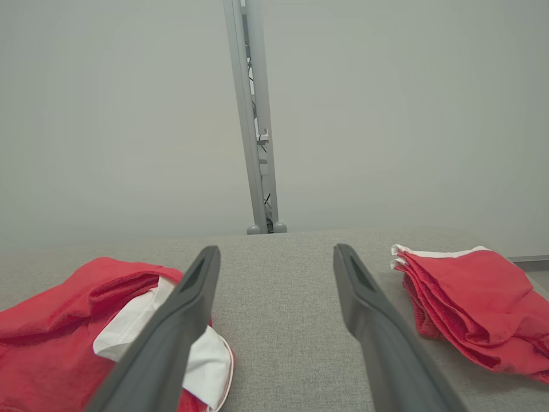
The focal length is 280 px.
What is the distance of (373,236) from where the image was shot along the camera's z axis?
0.482 m

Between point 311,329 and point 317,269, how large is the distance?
111 mm

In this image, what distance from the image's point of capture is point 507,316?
0.758ft

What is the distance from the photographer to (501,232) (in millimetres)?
813

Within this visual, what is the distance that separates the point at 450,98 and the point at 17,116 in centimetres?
105.5

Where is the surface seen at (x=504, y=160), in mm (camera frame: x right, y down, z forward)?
(595, -118, 731)

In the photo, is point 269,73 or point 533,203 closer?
point 269,73

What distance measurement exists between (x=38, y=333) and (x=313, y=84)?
0.662 metres

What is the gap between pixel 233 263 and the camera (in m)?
0.417

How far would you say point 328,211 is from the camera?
2.641 feet

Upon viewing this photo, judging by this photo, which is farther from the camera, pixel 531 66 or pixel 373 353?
pixel 531 66

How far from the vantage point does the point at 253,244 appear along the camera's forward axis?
0.474 meters

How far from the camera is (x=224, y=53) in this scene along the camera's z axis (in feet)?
2.143

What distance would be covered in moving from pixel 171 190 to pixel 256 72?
371 millimetres

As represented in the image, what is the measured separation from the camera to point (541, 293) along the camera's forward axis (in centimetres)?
35.2

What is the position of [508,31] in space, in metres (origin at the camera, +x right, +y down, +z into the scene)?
(0.510, -0.381, 0.621)

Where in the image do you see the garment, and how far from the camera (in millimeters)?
[32, 326], 243 millimeters

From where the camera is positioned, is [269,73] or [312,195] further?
[312,195]
